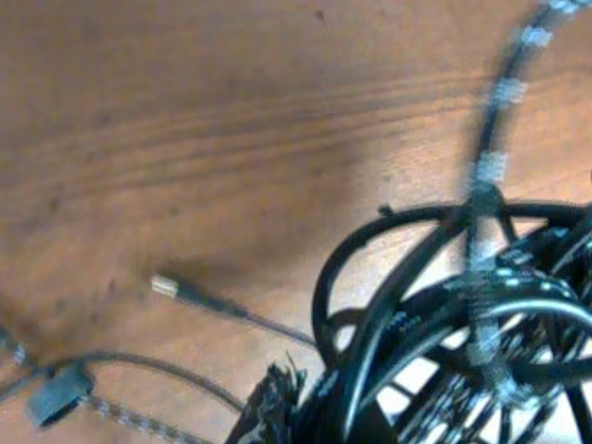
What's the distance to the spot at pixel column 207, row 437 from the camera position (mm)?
293 mm

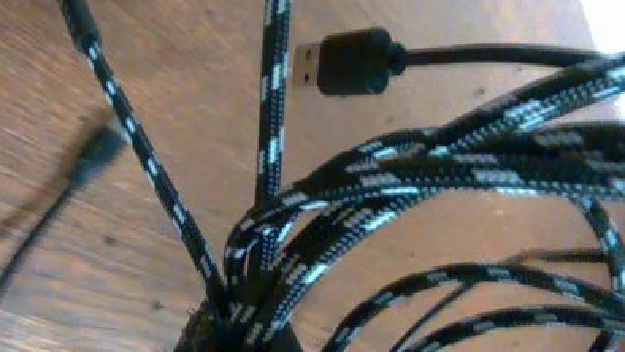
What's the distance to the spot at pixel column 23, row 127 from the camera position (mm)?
145 mm

